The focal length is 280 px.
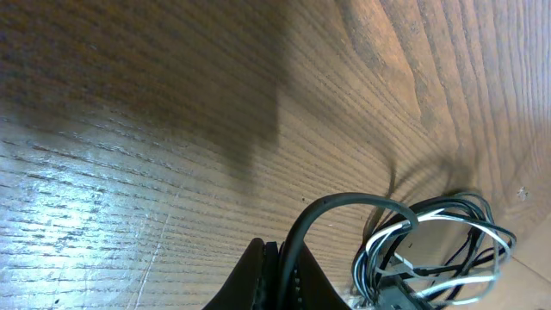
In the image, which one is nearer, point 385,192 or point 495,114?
point 385,192

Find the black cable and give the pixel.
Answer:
(344, 202)

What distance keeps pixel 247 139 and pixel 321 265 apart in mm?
127

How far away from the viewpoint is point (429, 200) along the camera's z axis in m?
0.244

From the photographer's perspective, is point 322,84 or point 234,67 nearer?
point 234,67

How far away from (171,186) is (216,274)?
0.205 feet

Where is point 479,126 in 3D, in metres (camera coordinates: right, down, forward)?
(0.166, -0.024, 0.228)

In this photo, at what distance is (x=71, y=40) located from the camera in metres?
0.068

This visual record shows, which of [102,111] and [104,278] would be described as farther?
[104,278]

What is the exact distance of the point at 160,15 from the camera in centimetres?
7.6

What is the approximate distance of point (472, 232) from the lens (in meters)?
0.378

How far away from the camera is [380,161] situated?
0.173 metres

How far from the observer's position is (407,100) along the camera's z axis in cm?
15.7

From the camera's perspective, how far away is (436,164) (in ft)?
0.719

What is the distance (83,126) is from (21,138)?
14mm

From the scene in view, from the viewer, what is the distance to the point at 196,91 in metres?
0.091

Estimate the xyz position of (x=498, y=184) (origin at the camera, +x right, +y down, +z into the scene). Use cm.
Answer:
(27.7, 3.7, 34.8)

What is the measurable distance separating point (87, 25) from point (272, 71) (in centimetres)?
5.7
